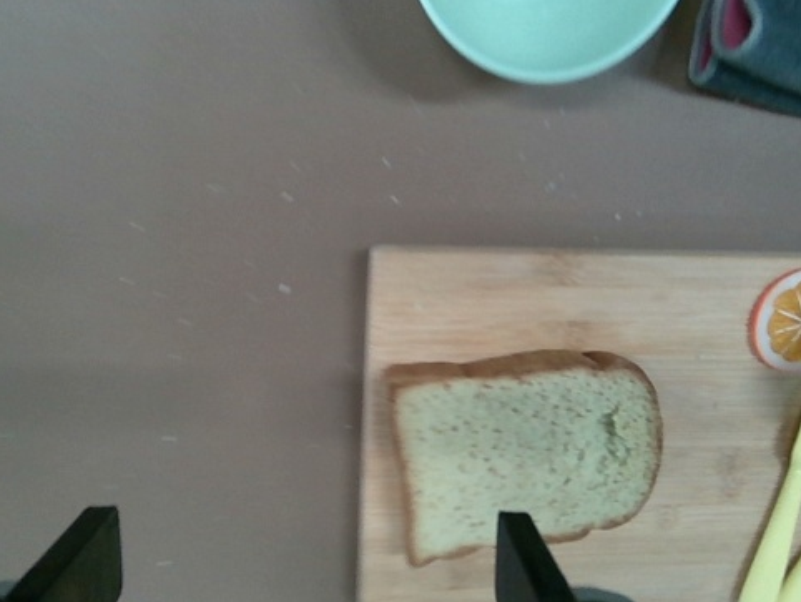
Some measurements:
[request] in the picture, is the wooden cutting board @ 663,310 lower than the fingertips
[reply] No.
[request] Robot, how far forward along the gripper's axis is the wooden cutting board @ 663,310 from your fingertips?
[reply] 7.0 in.
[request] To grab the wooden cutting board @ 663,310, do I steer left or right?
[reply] I'm going with right.
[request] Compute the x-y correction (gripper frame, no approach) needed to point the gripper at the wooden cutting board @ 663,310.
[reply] You'd move 6.9 in to the right and 1.2 in up.
